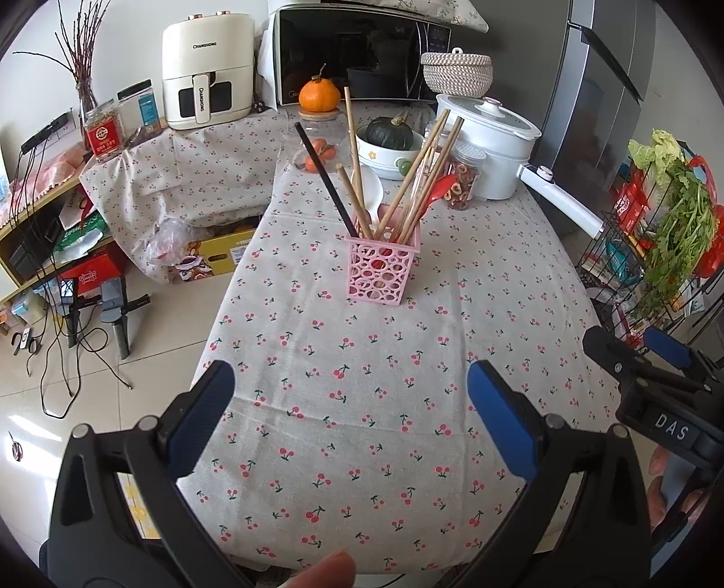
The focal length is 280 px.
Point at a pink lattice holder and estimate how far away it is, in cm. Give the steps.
Position in the image: (378, 266)
Edge pixels: (348, 265), (412, 264)
Size in the image = √((412 - 348)² + (265 - 264)²) = 64 px
Physical size ≈ 7.0 cm
Distance from the camera = focal length × physical size / size in the image = 280 × 7.0 / 64 = 30.6 cm
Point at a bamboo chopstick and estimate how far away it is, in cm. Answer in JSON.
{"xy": [403, 188], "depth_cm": 26.2}
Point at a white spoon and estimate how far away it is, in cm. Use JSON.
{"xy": [373, 191], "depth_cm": 30.4}
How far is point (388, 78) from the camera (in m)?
0.561
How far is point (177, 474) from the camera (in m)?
0.055
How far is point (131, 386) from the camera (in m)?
0.517
